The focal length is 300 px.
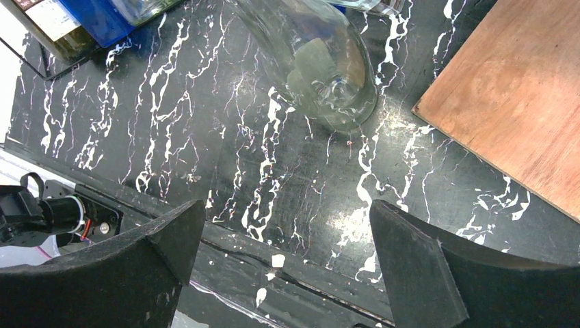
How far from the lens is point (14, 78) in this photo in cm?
59.9

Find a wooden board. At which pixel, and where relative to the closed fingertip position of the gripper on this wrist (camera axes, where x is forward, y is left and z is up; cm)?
[520, 96], offset (15.0, -23.7, 9.2)

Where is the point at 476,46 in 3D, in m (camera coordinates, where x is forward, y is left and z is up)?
(0.312, -0.198, 0.128)

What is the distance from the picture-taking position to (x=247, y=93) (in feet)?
1.37

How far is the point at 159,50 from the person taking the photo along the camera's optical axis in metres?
0.47

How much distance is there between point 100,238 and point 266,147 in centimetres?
34.5

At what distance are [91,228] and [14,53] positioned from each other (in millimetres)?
394

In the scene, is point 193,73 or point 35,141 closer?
point 193,73

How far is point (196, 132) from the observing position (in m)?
0.45

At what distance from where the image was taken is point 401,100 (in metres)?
0.35

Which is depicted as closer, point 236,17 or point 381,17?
point 381,17

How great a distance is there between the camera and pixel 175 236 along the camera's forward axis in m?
0.11

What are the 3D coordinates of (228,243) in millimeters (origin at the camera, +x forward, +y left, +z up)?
(432, 90, -112)

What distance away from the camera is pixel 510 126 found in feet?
0.99

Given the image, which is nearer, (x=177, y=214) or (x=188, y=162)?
(x=177, y=214)

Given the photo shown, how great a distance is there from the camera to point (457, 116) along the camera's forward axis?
31.8cm

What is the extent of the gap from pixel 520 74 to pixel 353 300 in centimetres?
31.3

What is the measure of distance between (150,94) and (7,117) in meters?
0.39
